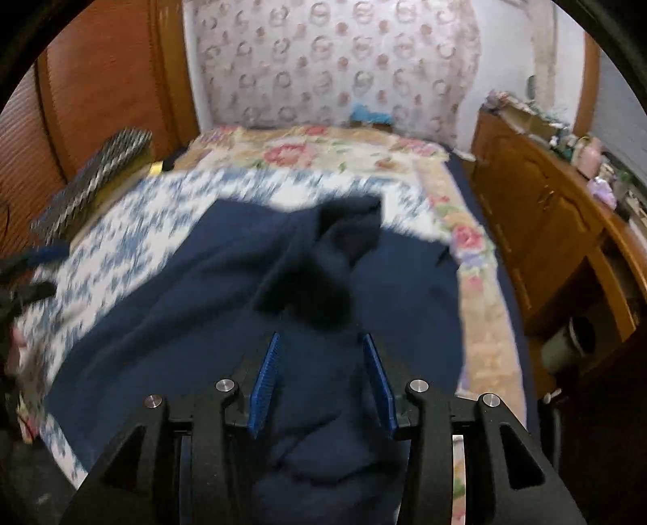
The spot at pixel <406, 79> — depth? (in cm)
Its depth is about 132.7 cm.
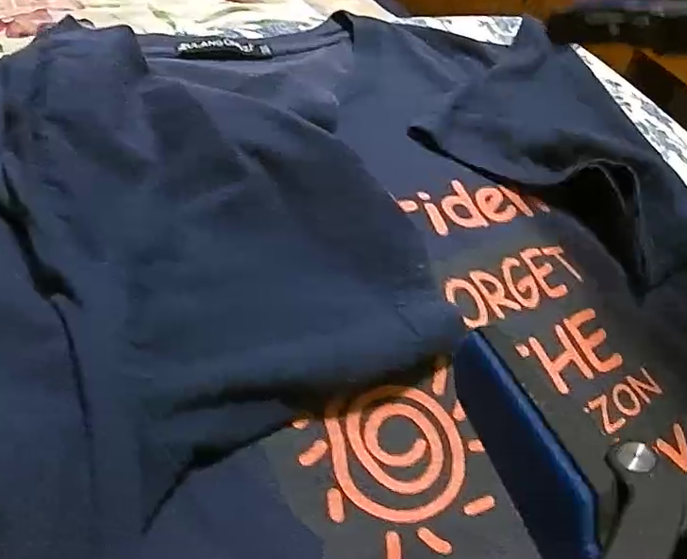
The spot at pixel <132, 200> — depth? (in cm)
Its depth is about 20.5 cm.
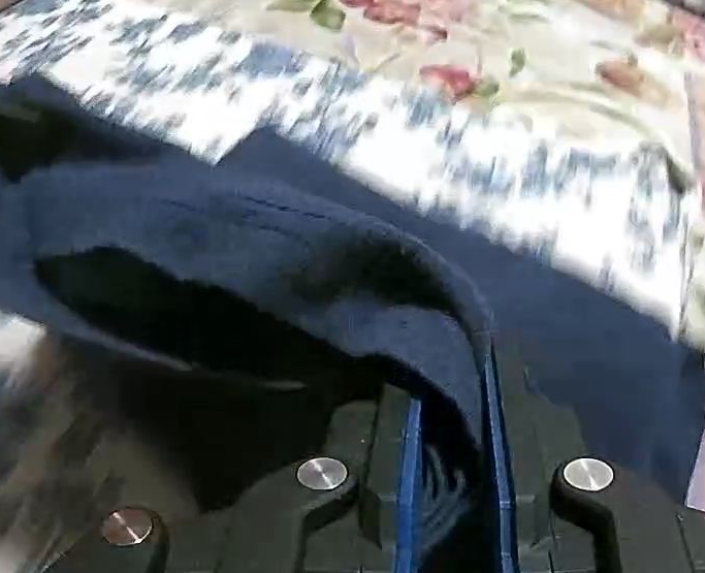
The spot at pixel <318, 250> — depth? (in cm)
Its depth is about 12.9 cm.
